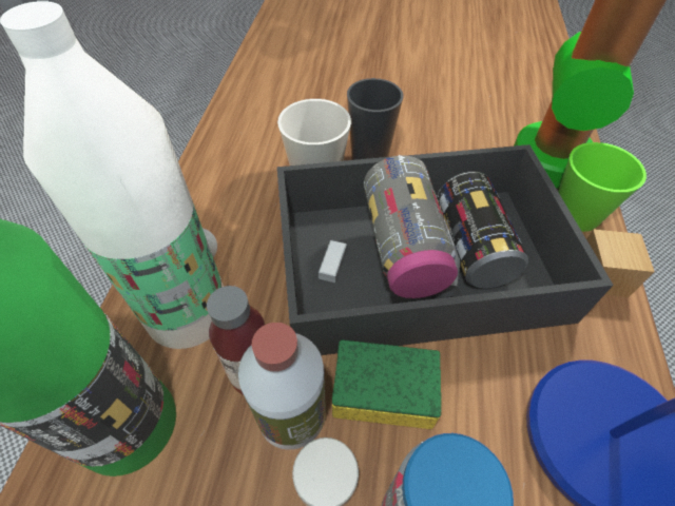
[INFO] the cup at column 603, row 173 distance from lens: 54.7 cm
[INFO] the can at column 481, row 231 camera depth: 46.8 cm
[INFO] depth reading for the sponge at column 387, row 385: 39.5 cm
[INFO] the spot at pixel column 431, row 205 distance from viewpoint: 43.2 cm
[INFO] Euclidean the cup at column 603, row 173–the sponge at column 387, row 385: 38.2 cm
[INFO] d_depth(the spot at pixel column 450, row 208, the spot at pixel column 32, row 459): 11.2 cm
[INFO] the cylinder at column 325, row 473 distance from viewpoint: 37.1 cm
[INFO] distance from camera to the spot at pixel column 556, row 451: 38.4 cm
